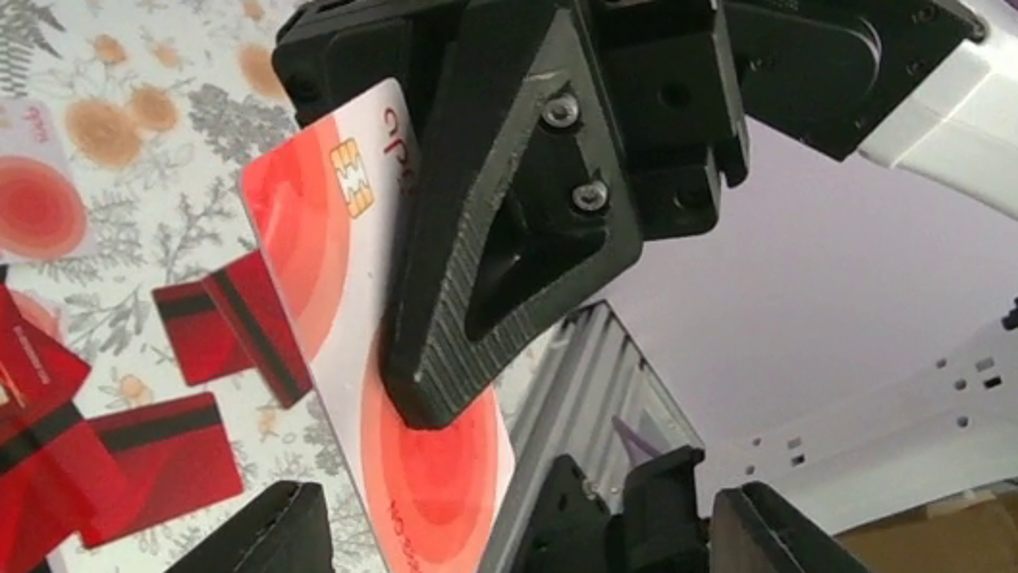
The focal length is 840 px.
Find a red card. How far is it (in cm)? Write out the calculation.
Pixel: (166, 444)
Opposite edges: (129, 411), (165, 519)
Apparent span = sqrt((165 - 129)^2 + (519 - 411)^2) = 114 px
Actual span ≈ 5.2 cm
Depth = focal length * actual span / apparent span = 840 * 5.2 / 114 = 38.3 cm
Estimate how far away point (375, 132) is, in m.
0.138
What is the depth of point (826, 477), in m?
0.426
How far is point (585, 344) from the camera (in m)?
0.763
